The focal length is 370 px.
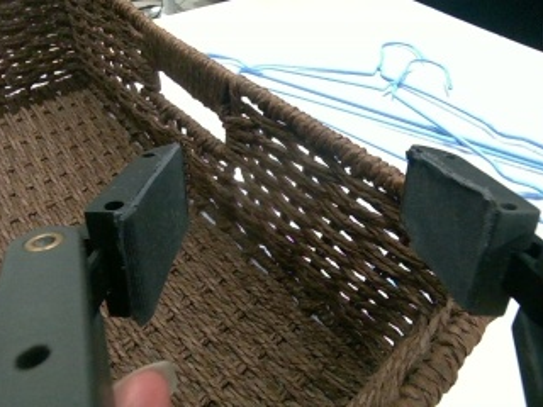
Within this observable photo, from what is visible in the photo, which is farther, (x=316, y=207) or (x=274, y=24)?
(x=274, y=24)

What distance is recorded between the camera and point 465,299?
0.088 metres

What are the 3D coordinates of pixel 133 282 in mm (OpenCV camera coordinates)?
(-29, 17, 78)

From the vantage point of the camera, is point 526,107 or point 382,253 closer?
point 382,253

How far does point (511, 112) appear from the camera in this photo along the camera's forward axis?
406mm

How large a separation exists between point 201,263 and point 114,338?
0.214ft

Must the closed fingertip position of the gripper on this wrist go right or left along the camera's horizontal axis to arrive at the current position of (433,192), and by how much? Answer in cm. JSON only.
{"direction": "right", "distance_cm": 4.1}

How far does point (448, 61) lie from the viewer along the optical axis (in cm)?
47.3

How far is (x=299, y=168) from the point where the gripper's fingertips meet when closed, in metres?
0.074

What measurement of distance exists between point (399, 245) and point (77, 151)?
0.851 feet

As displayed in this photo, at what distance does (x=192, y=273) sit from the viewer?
9.14 inches

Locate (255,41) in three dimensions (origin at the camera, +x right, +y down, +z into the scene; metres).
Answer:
(-0.020, -0.203, 0.461)

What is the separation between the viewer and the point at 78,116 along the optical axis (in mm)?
323

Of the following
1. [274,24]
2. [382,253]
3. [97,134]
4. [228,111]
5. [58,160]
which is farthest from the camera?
[274,24]

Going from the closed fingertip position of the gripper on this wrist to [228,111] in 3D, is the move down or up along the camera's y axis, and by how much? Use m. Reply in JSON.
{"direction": "up", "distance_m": 0.046}

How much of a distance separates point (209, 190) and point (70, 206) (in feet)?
0.329

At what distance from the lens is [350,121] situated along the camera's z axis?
0.366 m

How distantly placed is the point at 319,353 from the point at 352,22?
0.477 meters

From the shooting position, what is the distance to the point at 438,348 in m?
0.096

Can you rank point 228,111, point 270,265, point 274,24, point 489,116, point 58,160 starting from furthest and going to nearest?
point 274,24
point 489,116
point 58,160
point 270,265
point 228,111

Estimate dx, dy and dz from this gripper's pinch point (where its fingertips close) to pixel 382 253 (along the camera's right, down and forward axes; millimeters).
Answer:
(44, 26, 52)

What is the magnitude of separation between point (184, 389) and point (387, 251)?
12.4 cm

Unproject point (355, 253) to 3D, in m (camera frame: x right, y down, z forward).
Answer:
(0.039, 0.023, 0.172)

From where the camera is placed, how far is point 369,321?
0.188m

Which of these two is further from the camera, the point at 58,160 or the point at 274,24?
the point at 274,24

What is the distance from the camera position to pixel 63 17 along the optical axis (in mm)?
316

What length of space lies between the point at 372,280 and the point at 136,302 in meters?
0.119
